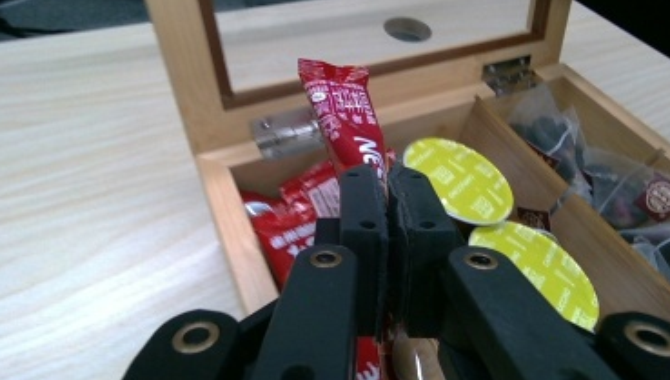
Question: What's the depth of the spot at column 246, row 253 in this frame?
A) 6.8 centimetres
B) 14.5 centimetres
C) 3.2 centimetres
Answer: B) 14.5 centimetres

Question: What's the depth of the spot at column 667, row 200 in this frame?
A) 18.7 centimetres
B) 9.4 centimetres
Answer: A) 18.7 centimetres

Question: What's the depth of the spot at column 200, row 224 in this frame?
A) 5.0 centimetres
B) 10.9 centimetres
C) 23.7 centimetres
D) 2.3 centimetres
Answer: C) 23.7 centimetres

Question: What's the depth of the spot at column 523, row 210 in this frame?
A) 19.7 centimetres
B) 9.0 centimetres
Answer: A) 19.7 centimetres

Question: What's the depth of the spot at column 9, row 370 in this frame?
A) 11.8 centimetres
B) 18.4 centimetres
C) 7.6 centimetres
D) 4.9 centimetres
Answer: B) 18.4 centimetres

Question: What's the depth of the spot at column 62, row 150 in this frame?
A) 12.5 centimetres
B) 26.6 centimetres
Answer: B) 26.6 centimetres

